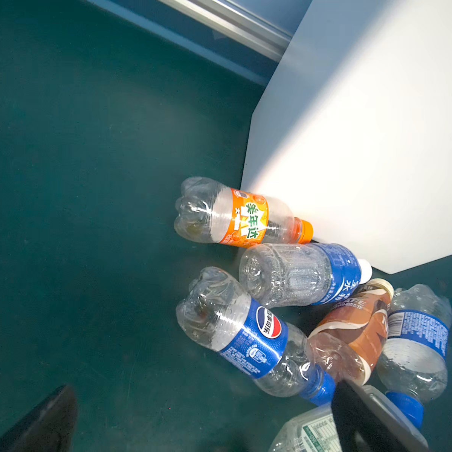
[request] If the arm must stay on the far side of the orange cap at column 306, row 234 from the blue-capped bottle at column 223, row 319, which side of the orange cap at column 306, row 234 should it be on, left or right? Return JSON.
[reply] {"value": "right"}
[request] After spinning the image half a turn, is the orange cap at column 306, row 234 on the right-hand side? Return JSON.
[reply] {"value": "no"}
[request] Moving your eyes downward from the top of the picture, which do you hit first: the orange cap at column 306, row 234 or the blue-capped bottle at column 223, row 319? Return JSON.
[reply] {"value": "the orange cap"}
